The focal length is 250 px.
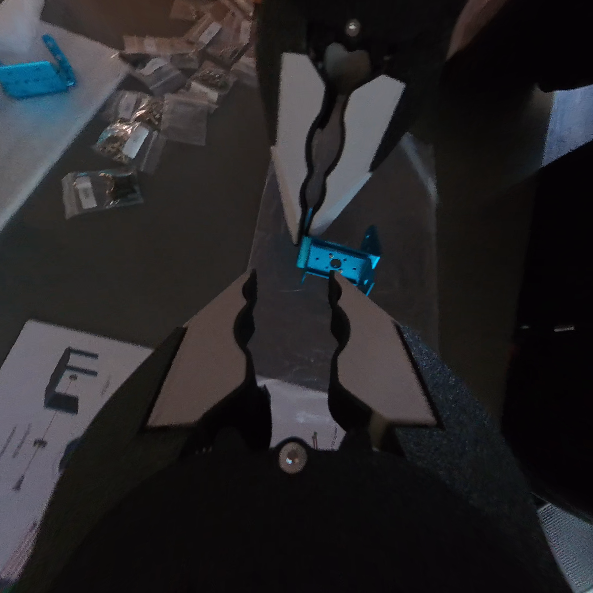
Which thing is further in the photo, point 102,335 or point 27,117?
point 27,117

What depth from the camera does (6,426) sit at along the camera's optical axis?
0.164 m

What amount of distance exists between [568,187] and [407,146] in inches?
6.41

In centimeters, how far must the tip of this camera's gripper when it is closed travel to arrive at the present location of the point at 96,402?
16.8

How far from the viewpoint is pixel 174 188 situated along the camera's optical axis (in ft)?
0.749

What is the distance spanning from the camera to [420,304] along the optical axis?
0.228 m

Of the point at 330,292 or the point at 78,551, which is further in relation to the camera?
the point at 330,292

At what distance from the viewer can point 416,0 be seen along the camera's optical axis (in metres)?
0.105

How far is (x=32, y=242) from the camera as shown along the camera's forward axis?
0.199m

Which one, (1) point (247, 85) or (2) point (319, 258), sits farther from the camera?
(1) point (247, 85)

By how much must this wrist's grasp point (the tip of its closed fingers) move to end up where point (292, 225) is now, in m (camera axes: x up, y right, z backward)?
(0.035, -0.003, -0.023)

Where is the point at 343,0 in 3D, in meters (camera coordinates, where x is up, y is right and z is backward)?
(0.129, 0.020, -0.109)

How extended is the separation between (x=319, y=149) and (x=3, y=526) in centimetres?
37.1

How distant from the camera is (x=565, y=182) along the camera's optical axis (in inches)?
10.06

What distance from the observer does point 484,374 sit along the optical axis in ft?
0.714

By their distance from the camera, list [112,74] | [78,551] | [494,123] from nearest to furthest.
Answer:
[78,551], [112,74], [494,123]

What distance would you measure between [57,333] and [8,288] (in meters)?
0.054

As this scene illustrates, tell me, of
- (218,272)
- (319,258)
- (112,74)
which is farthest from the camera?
(112,74)

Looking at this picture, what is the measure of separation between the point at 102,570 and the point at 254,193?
0.244m

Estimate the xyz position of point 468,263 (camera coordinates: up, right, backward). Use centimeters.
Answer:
(3.3, 17.1, -24.7)

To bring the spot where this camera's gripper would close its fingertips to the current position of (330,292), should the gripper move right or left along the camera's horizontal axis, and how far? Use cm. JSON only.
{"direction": "right", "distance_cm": 1.9}

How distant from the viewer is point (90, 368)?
180mm

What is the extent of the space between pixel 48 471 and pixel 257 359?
148mm

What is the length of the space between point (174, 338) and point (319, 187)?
0.703ft

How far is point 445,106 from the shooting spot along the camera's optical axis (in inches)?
11.97

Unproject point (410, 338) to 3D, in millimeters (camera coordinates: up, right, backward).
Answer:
(-15, 40, -88)

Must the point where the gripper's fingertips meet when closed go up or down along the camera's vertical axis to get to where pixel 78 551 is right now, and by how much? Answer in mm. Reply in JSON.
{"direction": "down", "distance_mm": 55}
